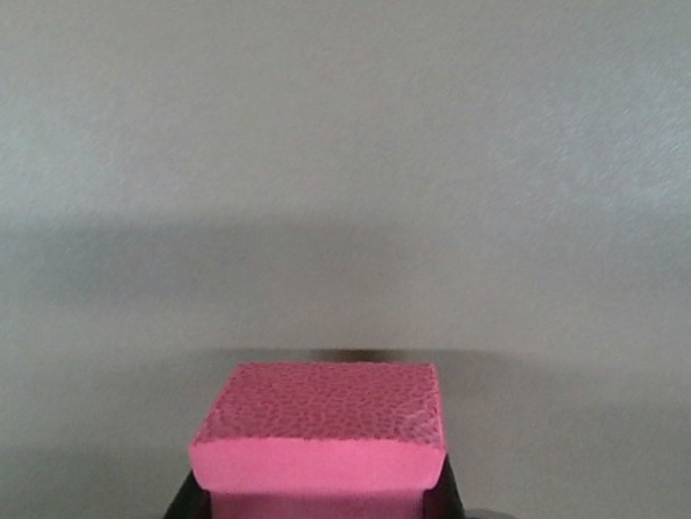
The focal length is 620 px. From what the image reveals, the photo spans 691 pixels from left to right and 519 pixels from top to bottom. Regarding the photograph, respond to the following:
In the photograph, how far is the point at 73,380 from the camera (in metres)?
0.232

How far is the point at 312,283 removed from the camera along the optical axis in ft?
0.726

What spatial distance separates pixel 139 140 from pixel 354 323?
3.98 inches

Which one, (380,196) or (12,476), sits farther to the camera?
(12,476)

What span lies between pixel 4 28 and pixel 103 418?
0.481ft

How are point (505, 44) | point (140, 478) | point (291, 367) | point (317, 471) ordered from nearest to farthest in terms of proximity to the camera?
point (317, 471), point (291, 367), point (505, 44), point (140, 478)

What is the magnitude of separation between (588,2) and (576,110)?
3.6 cm

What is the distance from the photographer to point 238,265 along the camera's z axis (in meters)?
0.223

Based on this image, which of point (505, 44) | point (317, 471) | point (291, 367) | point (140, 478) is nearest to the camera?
point (317, 471)

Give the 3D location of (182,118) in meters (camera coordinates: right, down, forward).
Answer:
(-0.058, -0.050, 0.221)

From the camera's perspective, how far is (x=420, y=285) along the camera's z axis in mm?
217

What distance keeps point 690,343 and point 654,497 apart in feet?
0.184

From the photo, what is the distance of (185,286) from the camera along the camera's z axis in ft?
0.741

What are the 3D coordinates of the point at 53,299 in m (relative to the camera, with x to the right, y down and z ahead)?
(-0.107, 0.015, 0.232)

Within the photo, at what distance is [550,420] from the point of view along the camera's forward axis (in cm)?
21.6

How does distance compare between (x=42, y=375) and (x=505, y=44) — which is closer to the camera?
(x=505, y=44)

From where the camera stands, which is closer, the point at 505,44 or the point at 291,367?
the point at 291,367

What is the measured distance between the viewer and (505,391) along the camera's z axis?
21.7 cm

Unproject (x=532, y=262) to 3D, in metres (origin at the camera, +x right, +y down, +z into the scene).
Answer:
(0.064, 0.001, 0.212)

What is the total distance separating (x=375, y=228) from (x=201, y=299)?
0.221 ft

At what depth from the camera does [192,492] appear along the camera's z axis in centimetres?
13.6

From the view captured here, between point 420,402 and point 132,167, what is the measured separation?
0.461ft

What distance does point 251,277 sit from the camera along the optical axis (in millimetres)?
223
